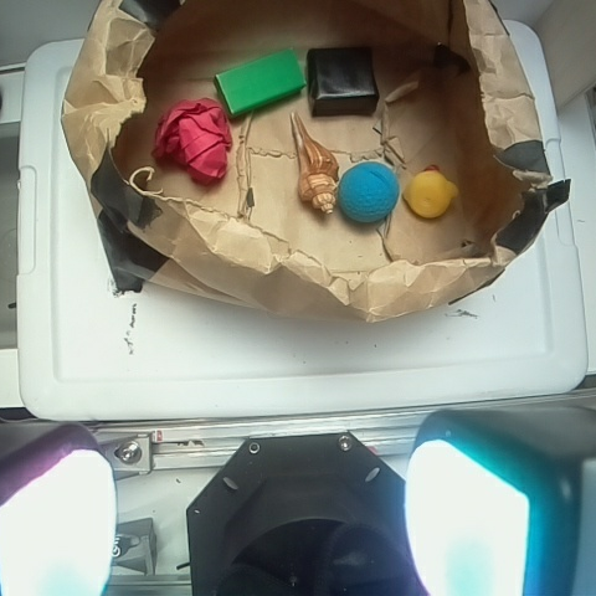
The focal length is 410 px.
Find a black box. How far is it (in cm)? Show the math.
Position in the image: (343, 78)
Edges: (342, 47), (342, 116)
Span in the image = 116 - 47 = 69 px
True span ≈ 4.8 cm
Distance = focal length × true span / span in the image = 410 × 4.8 / 69 = 28.5 cm
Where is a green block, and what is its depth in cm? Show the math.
Position in the image: (261, 83)
Edges: (221, 97), (301, 67)
Span in the image = √((301 - 221)² + (97 - 67)²) = 85 px
True span ≈ 6.3 cm
Distance = focal length × true span / span in the image = 410 × 6.3 / 85 = 30.4 cm
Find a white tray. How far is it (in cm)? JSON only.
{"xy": [279, 348], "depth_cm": 28.5}
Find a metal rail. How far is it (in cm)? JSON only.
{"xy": [205, 457], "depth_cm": 28.1}
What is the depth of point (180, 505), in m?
0.28
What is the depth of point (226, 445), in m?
0.28
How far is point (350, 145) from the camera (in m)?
0.30
